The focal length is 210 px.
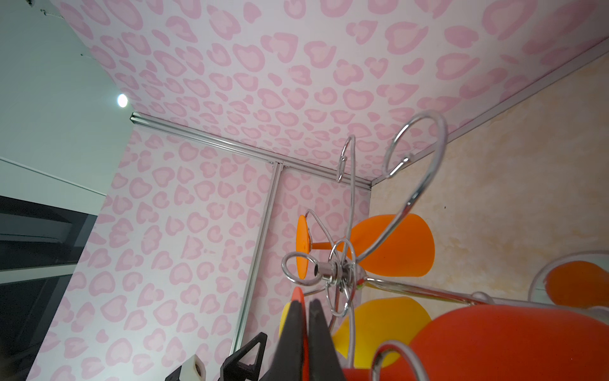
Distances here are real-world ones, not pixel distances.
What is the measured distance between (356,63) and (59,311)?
1.05 m

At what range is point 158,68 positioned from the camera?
571 millimetres

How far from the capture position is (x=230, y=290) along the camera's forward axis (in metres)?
0.75

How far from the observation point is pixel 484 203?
40.1 centimetres

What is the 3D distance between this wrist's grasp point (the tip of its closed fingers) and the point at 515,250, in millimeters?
416

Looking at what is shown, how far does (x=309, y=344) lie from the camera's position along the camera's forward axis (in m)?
0.07

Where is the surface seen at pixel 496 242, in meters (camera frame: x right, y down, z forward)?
(0.333, 0.081, 0.364)

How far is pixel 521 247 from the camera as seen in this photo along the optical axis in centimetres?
32.8

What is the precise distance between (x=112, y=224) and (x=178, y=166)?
0.27 meters

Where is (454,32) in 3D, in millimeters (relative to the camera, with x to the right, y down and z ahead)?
(243, -238, 340)

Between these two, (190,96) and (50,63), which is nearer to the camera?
(190,96)

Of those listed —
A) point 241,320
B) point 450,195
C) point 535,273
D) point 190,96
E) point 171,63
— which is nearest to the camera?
point 535,273

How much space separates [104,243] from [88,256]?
54 mm

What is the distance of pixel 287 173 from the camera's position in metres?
0.89

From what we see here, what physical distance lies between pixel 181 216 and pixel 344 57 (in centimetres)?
71.1

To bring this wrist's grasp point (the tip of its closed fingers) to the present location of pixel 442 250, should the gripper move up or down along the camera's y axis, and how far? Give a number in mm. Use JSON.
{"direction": "down", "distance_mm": 69}

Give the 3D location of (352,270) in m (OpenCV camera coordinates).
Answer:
(0.039, 0.057, 0.166)

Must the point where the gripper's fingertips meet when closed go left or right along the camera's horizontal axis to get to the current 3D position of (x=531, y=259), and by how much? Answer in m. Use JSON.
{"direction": "right", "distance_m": 0.338}

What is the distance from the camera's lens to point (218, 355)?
0.70 meters

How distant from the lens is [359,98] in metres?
0.51

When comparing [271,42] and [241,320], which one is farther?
[241,320]

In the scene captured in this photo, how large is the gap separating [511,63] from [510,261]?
310mm

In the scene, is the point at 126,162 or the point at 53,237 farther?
the point at 53,237

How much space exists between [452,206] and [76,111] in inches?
100.41

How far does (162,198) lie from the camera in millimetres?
772

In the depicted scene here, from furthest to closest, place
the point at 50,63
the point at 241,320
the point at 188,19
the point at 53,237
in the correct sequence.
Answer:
the point at 53,237 → the point at 50,63 → the point at 241,320 → the point at 188,19

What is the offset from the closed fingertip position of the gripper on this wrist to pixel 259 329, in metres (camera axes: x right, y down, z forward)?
(-0.148, 0.399, 0.650)
